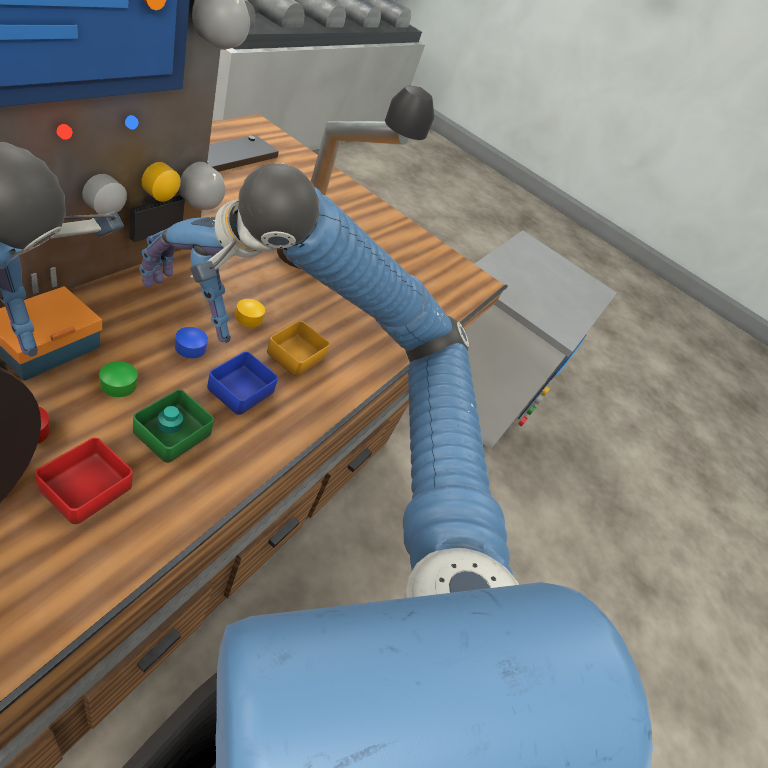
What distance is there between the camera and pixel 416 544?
2.201ft

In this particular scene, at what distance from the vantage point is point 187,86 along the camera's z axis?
1.006m

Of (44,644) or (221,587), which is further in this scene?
(221,587)

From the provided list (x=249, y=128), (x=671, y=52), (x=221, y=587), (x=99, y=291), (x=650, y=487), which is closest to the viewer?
(x=99, y=291)

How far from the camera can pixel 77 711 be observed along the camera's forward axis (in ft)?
3.739

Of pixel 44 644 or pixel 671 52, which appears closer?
pixel 44 644

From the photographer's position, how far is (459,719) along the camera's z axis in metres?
0.236

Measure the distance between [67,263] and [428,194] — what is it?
10.434ft

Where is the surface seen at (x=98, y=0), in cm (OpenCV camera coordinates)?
(-39.5, -53.1, 76.2)

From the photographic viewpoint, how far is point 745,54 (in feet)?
11.571

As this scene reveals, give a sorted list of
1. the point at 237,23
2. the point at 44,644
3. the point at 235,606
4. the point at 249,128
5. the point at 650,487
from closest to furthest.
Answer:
1. the point at 44,644
2. the point at 237,23
3. the point at 235,606
4. the point at 249,128
5. the point at 650,487

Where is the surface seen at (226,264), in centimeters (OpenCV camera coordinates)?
(-37.0, -28.1, 129.5)

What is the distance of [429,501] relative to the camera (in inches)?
26.91

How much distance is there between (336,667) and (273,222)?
1.460 feet

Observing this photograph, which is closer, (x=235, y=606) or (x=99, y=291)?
(x=99, y=291)

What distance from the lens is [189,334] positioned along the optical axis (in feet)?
3.475

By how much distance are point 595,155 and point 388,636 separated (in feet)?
15.536

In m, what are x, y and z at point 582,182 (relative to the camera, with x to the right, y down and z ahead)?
(1.593, -1.617, 4.417)

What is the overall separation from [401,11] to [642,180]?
2.133 m

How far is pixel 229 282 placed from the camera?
1256 millimetres

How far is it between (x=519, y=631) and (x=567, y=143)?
475.5 cm

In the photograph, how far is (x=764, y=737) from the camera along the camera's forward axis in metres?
1.909

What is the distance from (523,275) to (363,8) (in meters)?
2.400
